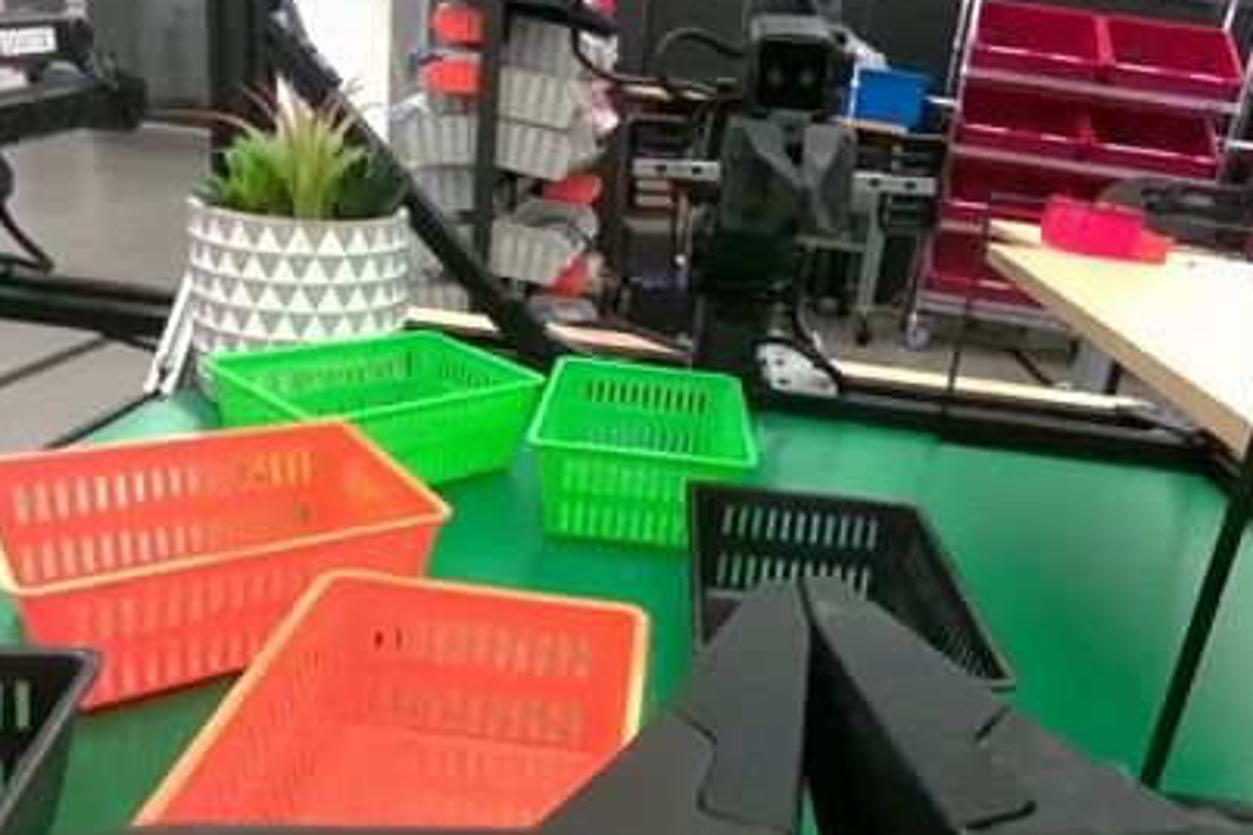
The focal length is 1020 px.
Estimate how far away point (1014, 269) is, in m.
0.62
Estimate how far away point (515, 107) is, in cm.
282.3
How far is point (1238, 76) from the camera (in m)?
4.60
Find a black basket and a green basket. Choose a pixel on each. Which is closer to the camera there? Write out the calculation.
Black basket: at (771, 534), depth ≈ 47.0 cm
Green basket: at (640, 425), depth ≈ 62.5 cm
Depths: 47.0 < 62.5
Answer: black basket
